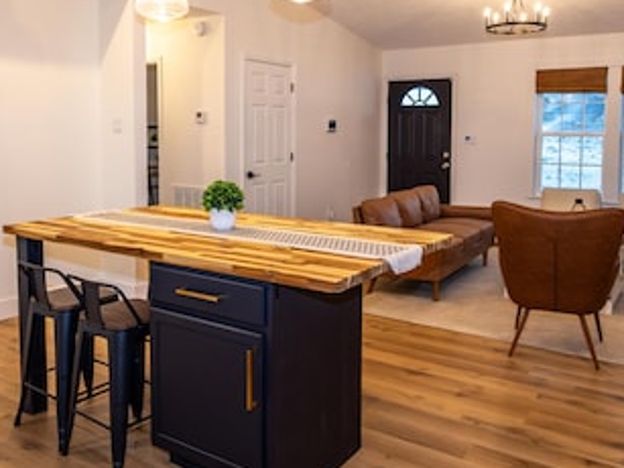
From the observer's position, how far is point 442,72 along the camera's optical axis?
24.7 ft

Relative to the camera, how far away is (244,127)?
5.63m

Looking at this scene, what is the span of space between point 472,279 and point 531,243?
2082 millimetres

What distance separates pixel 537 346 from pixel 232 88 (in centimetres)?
328

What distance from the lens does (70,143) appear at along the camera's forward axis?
15.4 feet

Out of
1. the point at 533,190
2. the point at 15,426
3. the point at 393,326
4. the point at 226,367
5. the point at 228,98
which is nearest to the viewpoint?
the point at 226,367

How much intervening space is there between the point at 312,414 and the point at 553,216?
189 cm

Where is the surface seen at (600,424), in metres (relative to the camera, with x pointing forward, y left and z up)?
(2.98, -1.34, -0.87)

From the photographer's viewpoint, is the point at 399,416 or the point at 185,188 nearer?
the point at 399,416

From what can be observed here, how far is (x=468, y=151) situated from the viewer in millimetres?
7536

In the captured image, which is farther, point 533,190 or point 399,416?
point 533,190

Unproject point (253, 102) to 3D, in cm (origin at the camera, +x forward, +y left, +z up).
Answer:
(573, 56, 125)

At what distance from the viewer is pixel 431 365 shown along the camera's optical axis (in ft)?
12.0

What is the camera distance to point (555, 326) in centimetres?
433

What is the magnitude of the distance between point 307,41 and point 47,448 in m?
4.79

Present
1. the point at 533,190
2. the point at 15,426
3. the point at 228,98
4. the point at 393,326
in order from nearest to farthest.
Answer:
the point at 15,426, the point at 393,326, the point at 228,98, the point at 533,190

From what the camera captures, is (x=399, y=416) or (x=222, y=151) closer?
(x=399, y=416)

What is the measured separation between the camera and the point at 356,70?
732cm

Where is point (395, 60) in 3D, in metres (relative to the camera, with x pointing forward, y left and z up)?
(7.84, -1.09, 2.28)

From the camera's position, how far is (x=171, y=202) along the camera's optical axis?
6.06 metres

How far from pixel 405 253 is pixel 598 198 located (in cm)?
459

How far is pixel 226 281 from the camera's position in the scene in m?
2.19

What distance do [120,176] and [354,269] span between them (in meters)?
3.21
